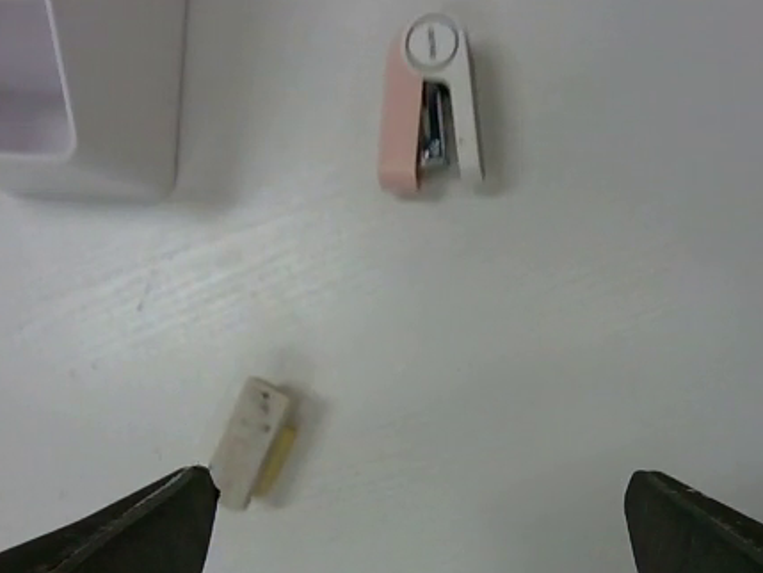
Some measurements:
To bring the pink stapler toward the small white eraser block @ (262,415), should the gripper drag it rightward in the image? no
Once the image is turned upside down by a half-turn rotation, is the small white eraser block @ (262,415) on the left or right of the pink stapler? right
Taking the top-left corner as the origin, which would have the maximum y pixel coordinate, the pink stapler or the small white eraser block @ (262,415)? the small white eraser block
